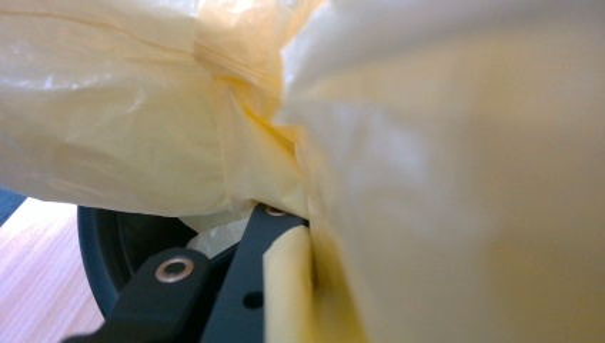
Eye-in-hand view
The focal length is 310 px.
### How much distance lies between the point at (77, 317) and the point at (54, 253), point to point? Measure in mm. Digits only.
93

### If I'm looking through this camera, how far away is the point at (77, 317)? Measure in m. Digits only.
0.35

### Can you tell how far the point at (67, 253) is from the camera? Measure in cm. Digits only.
39

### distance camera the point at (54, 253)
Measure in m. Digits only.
0.38

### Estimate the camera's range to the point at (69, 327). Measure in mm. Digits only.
340

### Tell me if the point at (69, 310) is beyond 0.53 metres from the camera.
no

